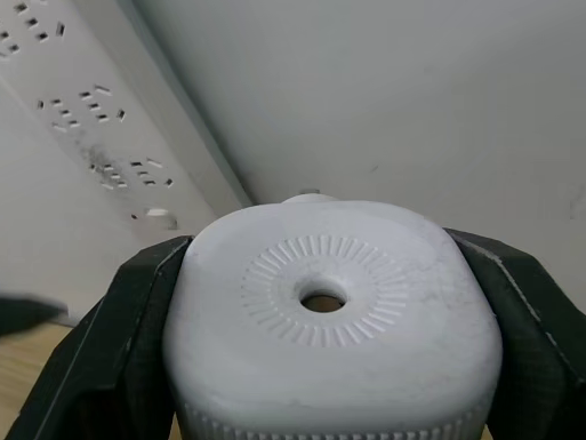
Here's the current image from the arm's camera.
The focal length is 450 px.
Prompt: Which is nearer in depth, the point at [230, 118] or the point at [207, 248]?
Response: The point at [207, 248]

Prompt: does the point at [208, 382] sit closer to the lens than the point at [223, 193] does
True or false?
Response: True

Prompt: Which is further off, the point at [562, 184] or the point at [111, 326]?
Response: The point at [562, 184]

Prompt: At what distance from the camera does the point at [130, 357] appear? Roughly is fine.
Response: 60 millimeters

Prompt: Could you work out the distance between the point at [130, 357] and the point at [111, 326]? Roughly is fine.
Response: 7 millimeters

